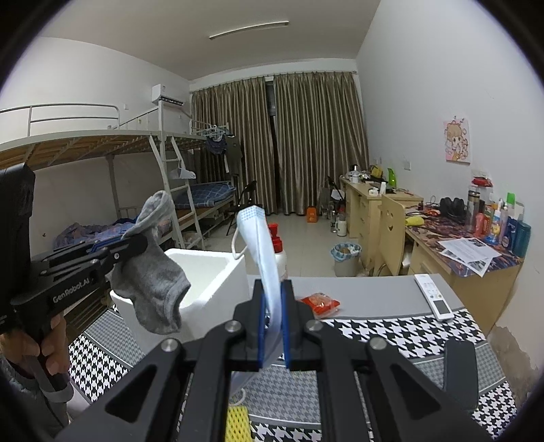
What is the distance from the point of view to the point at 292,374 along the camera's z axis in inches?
10.84

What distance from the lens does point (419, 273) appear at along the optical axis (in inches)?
29.64

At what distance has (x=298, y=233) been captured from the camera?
9.761 ft

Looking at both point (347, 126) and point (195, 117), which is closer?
point (347, 126)

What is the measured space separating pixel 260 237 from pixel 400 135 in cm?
244.6

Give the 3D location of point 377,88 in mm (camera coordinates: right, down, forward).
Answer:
(1469, -1994, 2117)

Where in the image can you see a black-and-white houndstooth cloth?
(391, 337)

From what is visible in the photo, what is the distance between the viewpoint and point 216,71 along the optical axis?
317.4 centimetres

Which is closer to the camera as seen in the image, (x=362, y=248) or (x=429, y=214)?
(x=429, y=214)

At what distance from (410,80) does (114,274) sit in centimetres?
233.0

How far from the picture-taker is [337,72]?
112.61 inches

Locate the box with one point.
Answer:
[218, 272]

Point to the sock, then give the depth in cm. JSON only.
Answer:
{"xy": [153, 282], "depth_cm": 16.9}

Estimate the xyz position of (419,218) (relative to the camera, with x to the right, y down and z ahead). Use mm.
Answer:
(735, -65, 852)

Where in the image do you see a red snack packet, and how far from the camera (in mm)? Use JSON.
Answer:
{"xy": [320, 303], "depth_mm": 410}

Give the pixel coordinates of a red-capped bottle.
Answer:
[277,252]

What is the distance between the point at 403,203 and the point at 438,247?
1.069 meters

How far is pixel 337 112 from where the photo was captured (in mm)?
3116

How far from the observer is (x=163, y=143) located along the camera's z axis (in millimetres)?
1757

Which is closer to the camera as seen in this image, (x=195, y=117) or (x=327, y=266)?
(x=327, y=266)

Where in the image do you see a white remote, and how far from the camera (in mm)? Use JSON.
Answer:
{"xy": [435, 299], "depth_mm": 352}

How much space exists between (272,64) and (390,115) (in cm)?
249.4

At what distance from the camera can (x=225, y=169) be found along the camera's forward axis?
3808 mm
